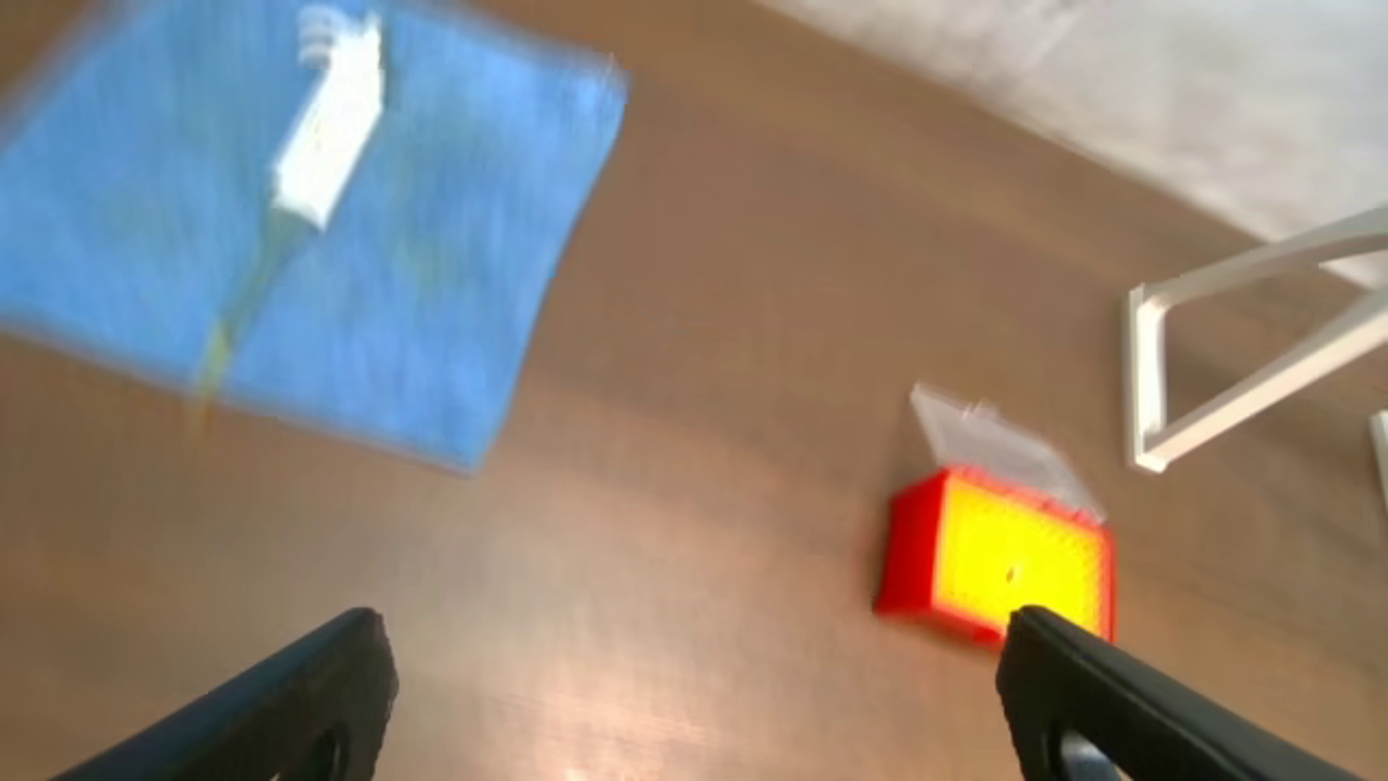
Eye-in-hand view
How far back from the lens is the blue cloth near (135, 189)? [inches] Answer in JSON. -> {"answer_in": 15}
